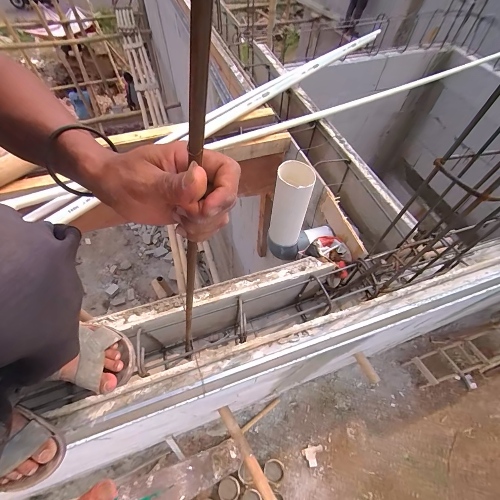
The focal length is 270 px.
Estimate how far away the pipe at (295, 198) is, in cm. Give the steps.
Edge pixels: (300, 161), (279, 245)
Actual span ≈ 19.5 cm
Span in the image = √((300 − 279)² + (245 − 161)²) = 87 px
Depth = focal length × actual span ÷ span in the image = 270 × 19.5 ÷ 87 = 60.5 cm
